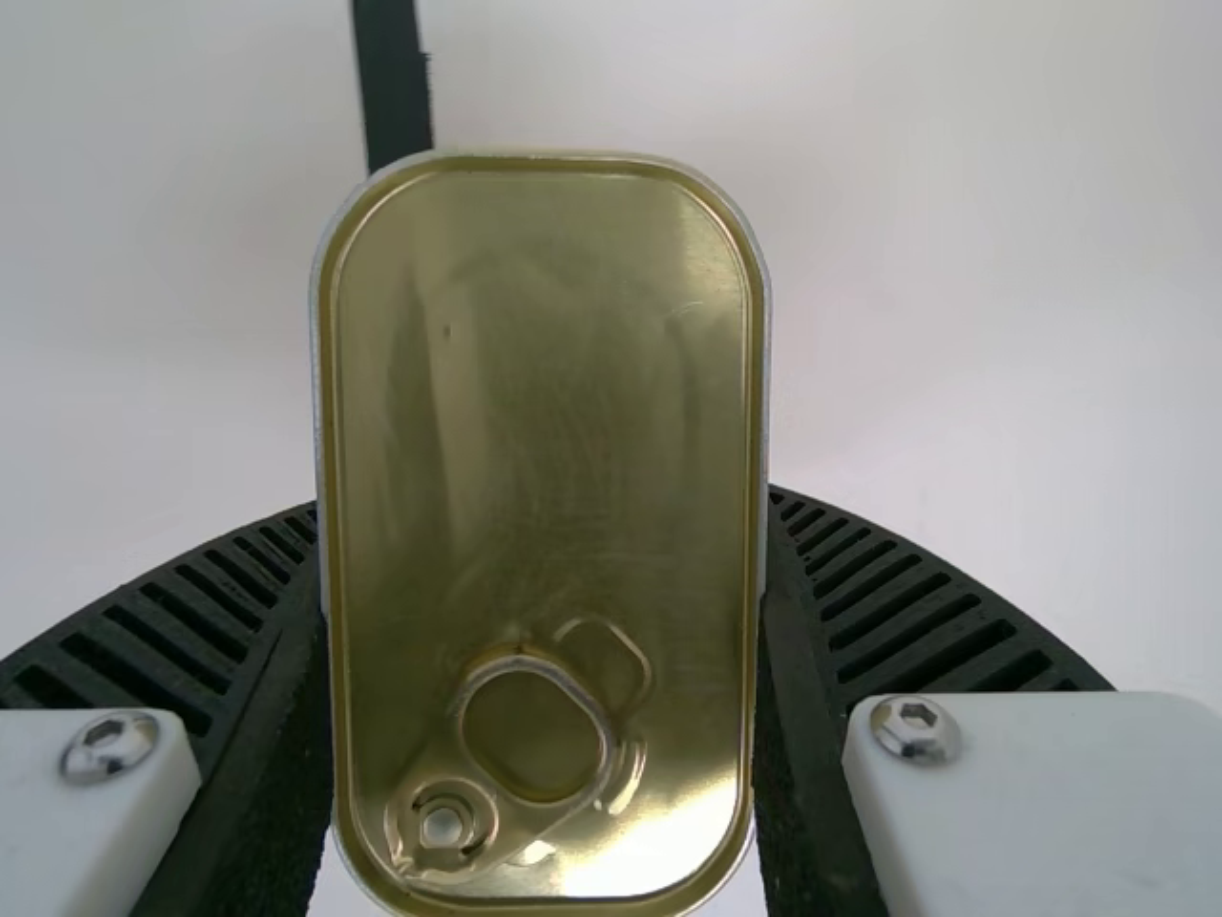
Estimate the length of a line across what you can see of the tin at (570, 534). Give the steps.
Real span ≈ 5.2 cm
Edges: (319, 534), (764, 534)
Span in pixels = 764 - 319 = 445 px
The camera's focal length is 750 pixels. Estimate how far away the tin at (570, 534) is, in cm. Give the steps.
Depth = focal length × real span / span in pixels = 750 × 5.2 / 445 = 8.8 cm
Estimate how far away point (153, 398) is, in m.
0.206
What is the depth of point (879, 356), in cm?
22.3
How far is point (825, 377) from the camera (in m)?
0.222
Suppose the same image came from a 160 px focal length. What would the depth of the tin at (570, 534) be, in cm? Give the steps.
Depth = focal length × real span / span in pixels = 160 × 5.2 / 445 = 1.9 cm
